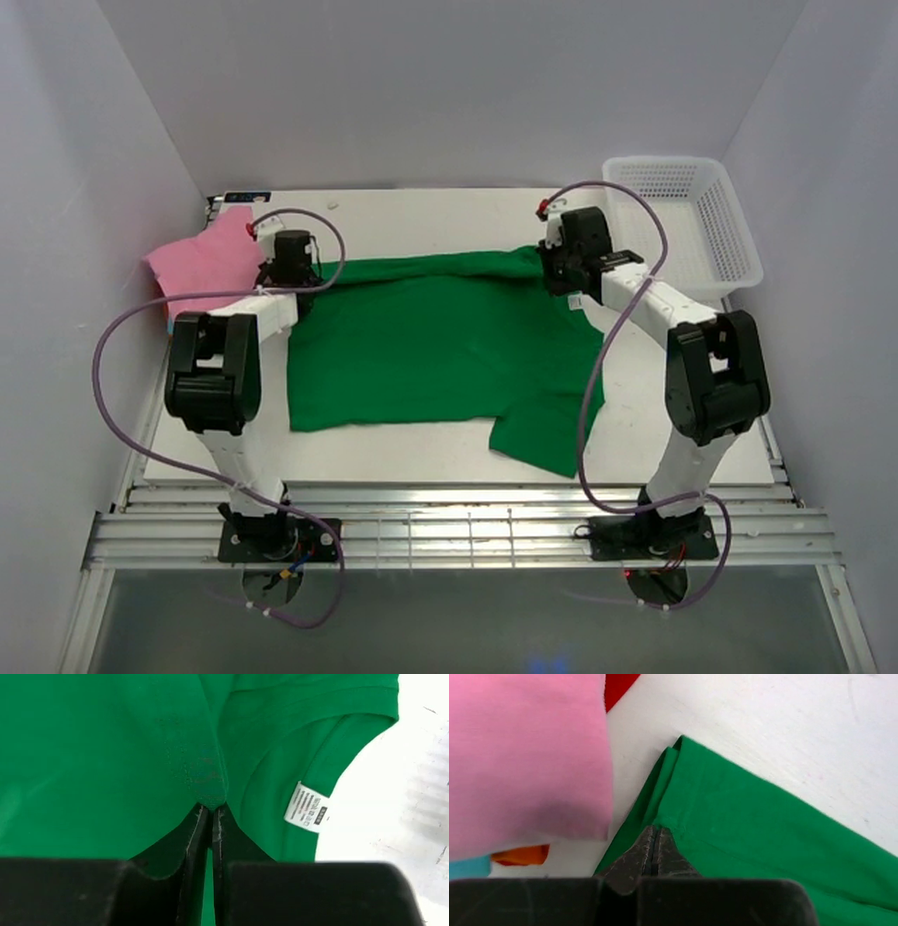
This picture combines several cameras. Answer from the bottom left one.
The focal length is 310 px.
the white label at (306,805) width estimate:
3 cm
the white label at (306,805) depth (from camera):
22 cm
